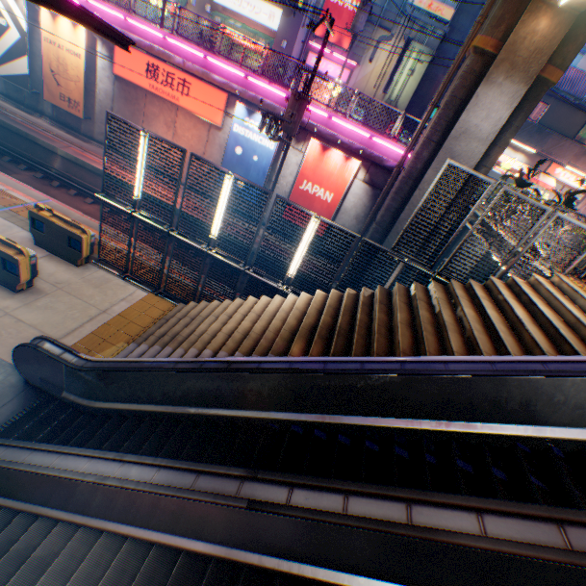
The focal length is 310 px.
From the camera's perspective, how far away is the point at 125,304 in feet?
31.9

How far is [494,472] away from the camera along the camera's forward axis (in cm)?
385

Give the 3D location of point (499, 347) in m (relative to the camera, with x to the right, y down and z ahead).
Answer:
(3.60, 0.96, 5.36)

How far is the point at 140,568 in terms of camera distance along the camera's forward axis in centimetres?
377

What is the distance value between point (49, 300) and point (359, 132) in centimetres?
1471

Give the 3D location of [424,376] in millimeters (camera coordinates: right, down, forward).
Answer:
(1748, 1116, 4073)

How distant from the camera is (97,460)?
396cm

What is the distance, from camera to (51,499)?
13.9ft

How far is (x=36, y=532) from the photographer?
4.37 metres

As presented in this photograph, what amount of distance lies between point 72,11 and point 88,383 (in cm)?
775

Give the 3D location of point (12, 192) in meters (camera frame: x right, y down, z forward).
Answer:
(-11.03, -3.91, 12.13)

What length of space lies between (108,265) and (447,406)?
11.3 m

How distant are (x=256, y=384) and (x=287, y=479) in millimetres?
1956

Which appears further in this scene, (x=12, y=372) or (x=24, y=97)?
(x=24, y=97)

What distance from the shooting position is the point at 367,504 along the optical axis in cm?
282

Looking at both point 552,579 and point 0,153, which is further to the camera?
point 0,153

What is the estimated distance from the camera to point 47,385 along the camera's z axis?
6.56 meters

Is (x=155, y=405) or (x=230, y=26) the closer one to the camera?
(x=155, y=405)

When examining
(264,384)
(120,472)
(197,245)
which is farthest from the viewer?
(197,245)

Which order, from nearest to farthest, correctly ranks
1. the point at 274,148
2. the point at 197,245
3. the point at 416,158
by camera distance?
the point at 197,245, the point at 416,158, the point at 274,148

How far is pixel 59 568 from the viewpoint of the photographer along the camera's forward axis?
3.85 meters

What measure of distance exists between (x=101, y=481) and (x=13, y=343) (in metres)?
5.96

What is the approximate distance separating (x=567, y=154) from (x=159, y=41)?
2647cm
